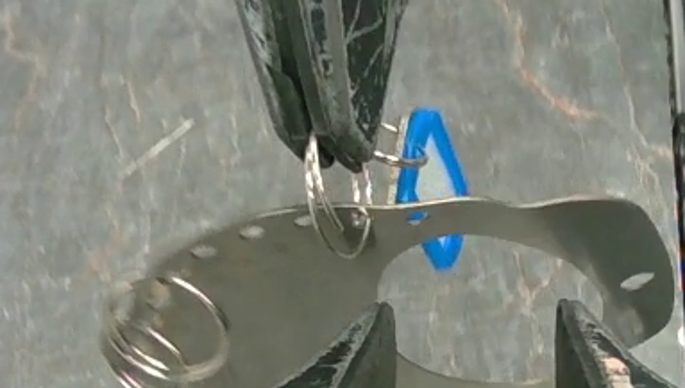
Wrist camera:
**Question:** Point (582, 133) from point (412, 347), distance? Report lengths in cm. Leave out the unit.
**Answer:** 20.1

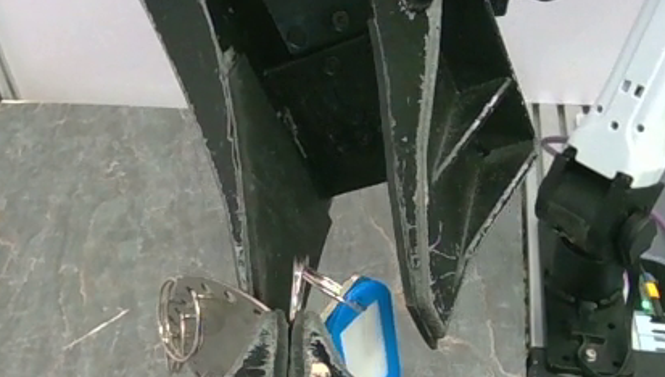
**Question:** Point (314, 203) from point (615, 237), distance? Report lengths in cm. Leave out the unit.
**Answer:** 40.2

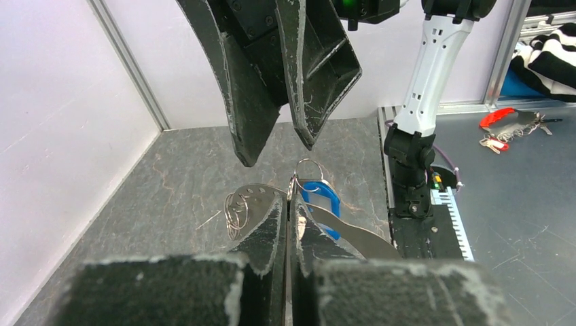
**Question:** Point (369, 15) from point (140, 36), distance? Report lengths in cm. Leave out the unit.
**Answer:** 78.0

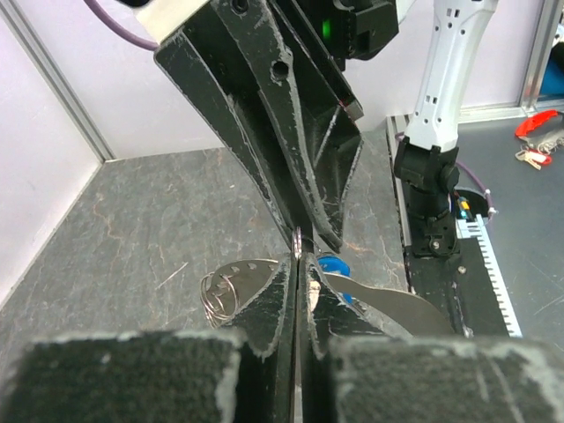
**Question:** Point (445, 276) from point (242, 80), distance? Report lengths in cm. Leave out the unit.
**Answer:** 46.8

